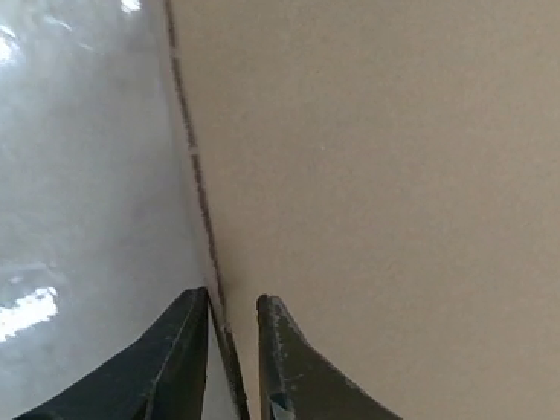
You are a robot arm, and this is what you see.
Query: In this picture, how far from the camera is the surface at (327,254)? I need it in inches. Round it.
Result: Roughly 7 inches
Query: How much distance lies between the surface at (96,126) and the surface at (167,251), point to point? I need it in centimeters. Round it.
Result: Roughly 4 centimeters
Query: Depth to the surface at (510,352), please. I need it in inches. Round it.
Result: Roughly 8 inches
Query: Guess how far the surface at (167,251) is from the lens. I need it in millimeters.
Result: Roughly 165 millimeters
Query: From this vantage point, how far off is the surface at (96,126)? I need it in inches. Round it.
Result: Roughly 6 inches
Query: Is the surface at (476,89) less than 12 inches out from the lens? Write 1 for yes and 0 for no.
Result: 1
